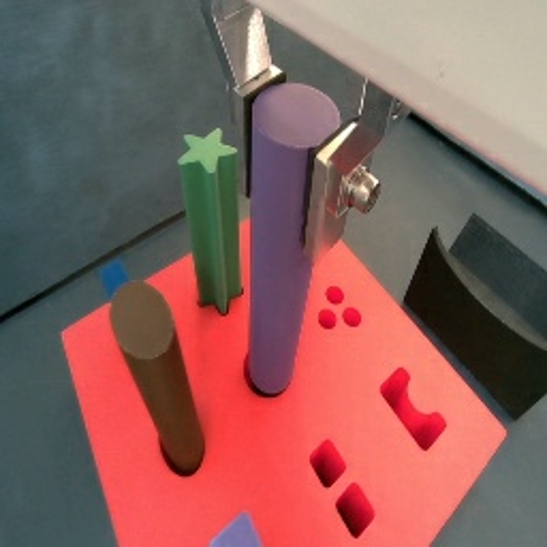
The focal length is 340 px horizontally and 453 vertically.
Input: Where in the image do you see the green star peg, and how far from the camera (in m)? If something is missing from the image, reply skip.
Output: <210, 214>, 0.21 metres
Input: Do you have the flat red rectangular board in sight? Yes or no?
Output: Yes.
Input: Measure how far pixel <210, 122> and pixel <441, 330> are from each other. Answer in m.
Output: 0.30 metres.
